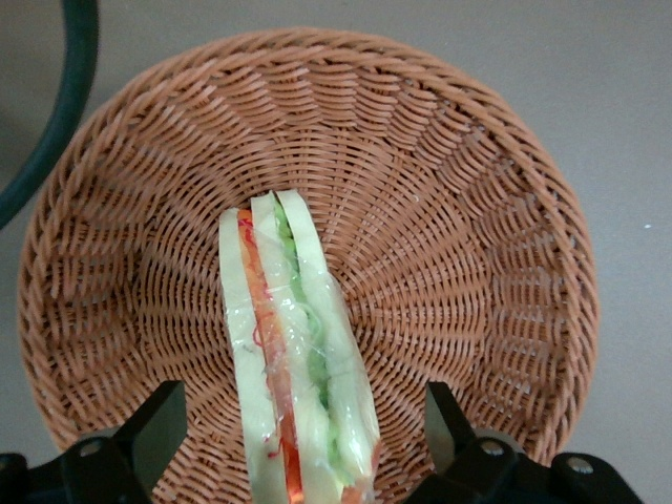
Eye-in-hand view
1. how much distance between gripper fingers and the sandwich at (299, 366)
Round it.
1 cm
